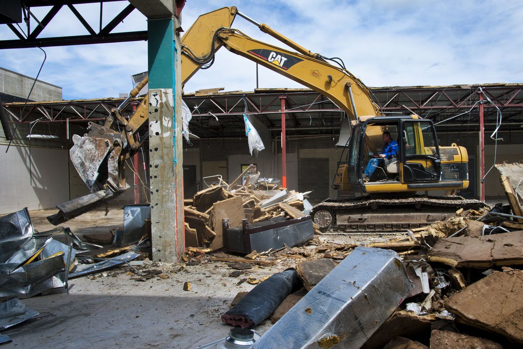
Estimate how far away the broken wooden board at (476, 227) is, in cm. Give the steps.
Opposite edges: (466, 228), (483, 228)
Real size ≈ 22.3 cm
Size in pixels = 483 - 466 = 17 px
Focal length ≈ 350 px
Distance = focal length · real size / size in pixels = 350 · 22.3 / 17 = 459.1 cm
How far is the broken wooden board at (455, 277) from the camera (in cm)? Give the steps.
Opposite edges: (451, 267), (463, 289)
Real size ≈ 23.6 cm
Size in pixels = √((463 - 451)² + (289 - 267)²) = 25 px
Distance = focal length · real size / size in pixels = 350 · 23.6 / 25 = 330.4 cm
